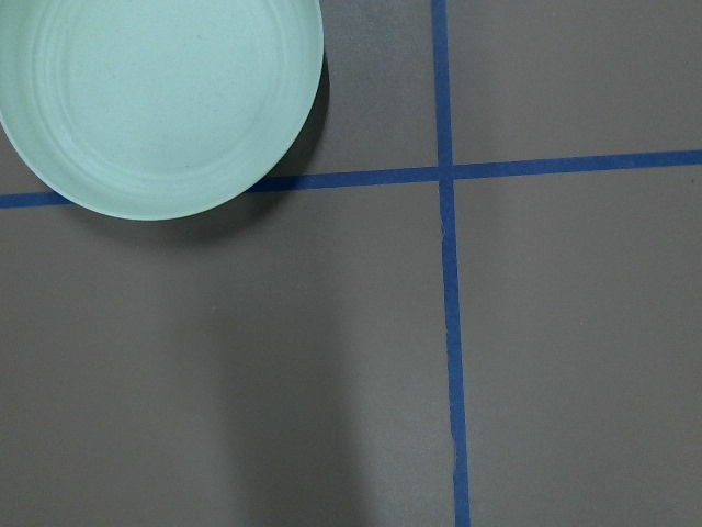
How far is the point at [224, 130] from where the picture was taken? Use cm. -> The depth is 33.9 cm.
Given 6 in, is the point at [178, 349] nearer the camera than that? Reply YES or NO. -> NO
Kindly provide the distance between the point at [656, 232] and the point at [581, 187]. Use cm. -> About 5.7 cm apart.
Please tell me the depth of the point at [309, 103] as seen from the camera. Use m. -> The point at [309, 103] sits about 0.322 m away.
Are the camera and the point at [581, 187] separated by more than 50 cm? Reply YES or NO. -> NO
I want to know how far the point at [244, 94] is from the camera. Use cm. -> I'd estimate 33.8 cm.
